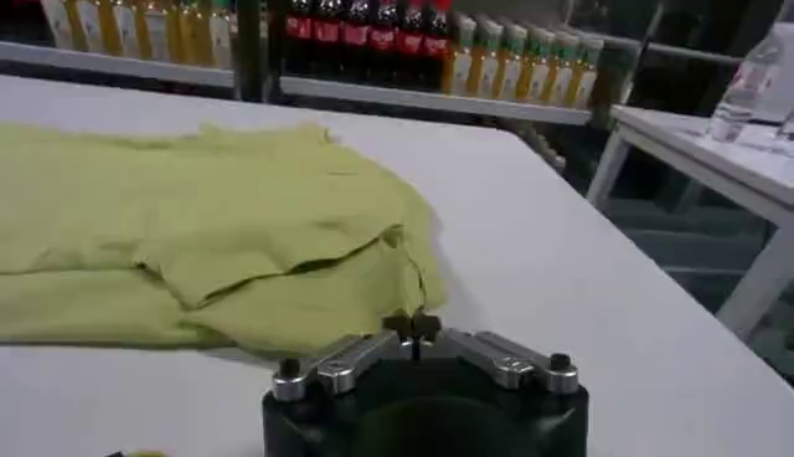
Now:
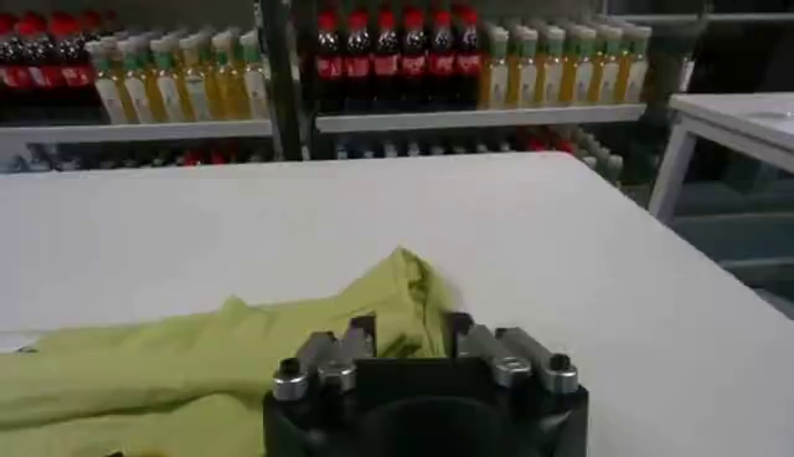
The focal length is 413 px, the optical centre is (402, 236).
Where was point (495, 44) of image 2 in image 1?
[462, 31]
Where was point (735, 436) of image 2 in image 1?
[595, 339]
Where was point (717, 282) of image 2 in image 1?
[612, 241]
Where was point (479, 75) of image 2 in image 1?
[444, 59]
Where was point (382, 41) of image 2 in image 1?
[354, 10]
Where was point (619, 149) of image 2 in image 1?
[564, 151]
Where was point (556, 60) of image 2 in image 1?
[516, 57]
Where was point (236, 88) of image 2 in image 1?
[199, 32]
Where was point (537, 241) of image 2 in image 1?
[469, 195]
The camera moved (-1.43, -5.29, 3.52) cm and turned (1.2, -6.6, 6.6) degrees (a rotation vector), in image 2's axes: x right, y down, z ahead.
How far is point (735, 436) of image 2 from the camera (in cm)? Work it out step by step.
In image 1: (595, 339)
Lens distortion: small
With the camera's turn undone = (595, 339) rotated by (-1.2, 6.6, -6.6) degrees = (670, 328)
Shift in y = 328 − 436 = -108 px
Pixels from centre = 328 − 236 = 92 px
Depth = (focal length × move down − pixels from centre × move ahead) / shift = (413 × (-5.29) − 92 × 3.52) / (-108) = (-2184.77 − 323.84) / (-108) = -2508.61 / (-108) = 23.2 cm
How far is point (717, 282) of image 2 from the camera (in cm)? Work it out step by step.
In image 1: (612, 241)
Lens distortion: small
With the camera's turn undone = (612, 241) rotated by (-1.2, 6.6, -6.6) degrees = (675, 222)
Shift in y = 222 − 282 = -60 px
Pixels from centre = 222 − 236 = -14 px
Depth = (focal length × move down − pixels from centre × move ahead) / shift = (413 × (-5.29) − (-14) × 3.52) / (-60) = (-2184.77 − (-49.28)) / (-60) = -2135.49 / (-60) = 35.6 cm
